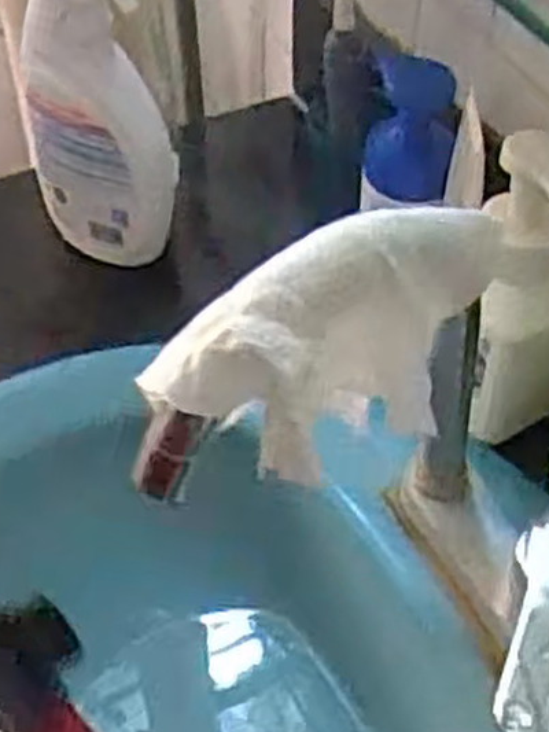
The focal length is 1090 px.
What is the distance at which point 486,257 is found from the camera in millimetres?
434

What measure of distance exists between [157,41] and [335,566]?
1.913ft

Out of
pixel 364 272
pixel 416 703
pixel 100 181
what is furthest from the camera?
pixel 100 181

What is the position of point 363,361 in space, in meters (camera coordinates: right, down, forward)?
(0.034, -0.002, 0.423)

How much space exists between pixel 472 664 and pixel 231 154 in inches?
17.43

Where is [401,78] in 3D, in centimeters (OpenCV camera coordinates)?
(7.5, -16.9, 63.9)

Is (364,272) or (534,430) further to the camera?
(534,430)

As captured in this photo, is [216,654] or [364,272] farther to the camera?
[216,654]

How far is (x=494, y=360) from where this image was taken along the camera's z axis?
578 millimetres

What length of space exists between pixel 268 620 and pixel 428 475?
15.0cm

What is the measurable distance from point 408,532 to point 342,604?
0.073m

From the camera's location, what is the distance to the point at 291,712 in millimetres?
639

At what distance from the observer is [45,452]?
0.648 metres

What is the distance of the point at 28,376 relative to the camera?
0.643 m

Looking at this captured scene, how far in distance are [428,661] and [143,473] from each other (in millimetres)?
264

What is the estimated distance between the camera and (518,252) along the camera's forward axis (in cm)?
54.4

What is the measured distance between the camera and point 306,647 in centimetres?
63.4

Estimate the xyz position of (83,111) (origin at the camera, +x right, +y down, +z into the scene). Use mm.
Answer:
(-112, -149, 647)

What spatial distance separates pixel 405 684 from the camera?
60.1cm

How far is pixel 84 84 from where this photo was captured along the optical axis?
0.635m

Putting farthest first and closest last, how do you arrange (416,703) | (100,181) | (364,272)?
(100,181), (416,703), (364,272)
